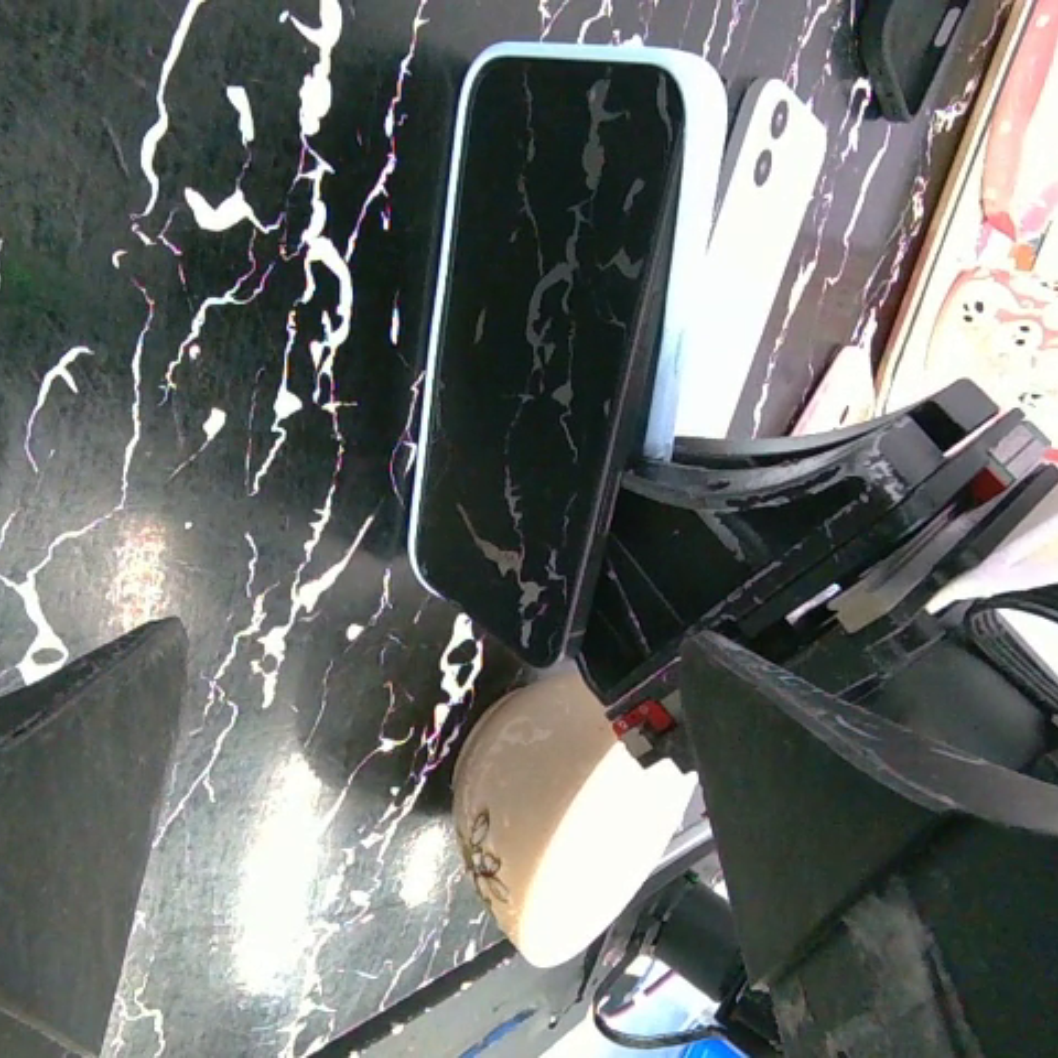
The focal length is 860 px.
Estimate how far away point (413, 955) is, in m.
0.383
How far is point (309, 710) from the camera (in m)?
0.269
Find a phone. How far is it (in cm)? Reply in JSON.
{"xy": [585, 164], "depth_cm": 17.7}
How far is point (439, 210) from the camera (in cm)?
23.0
